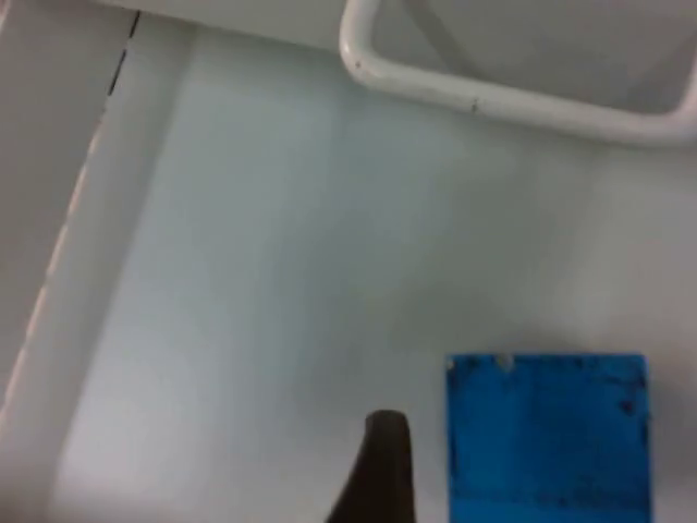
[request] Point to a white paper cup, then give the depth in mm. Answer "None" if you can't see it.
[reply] None
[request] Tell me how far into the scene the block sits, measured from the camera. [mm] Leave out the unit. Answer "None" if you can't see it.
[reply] 169
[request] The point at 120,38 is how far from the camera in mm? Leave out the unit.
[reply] 271
